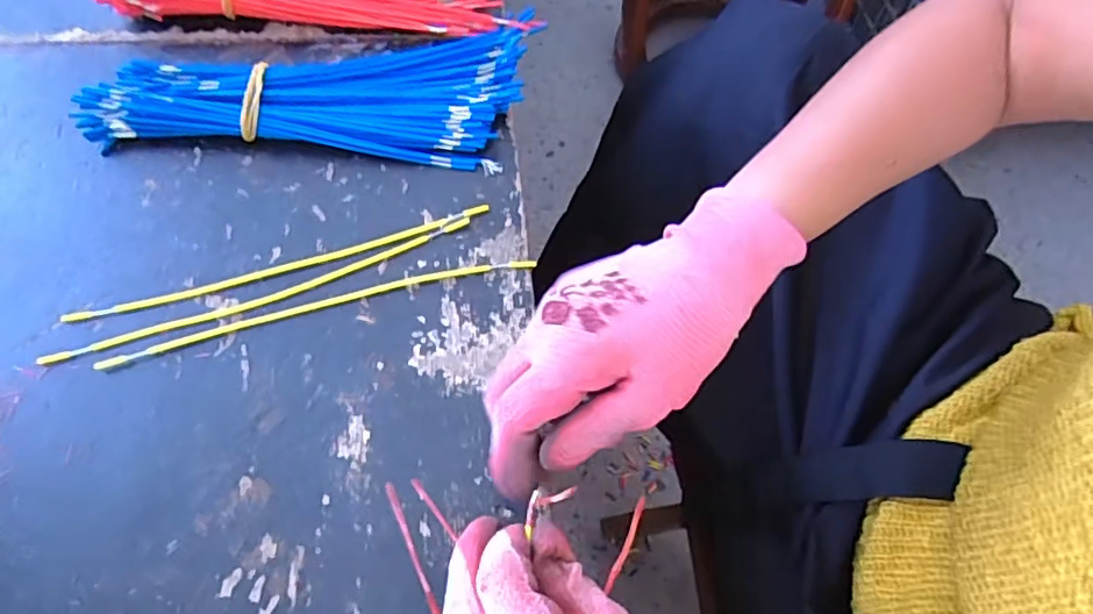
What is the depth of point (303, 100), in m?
0.406
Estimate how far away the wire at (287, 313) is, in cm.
36.2
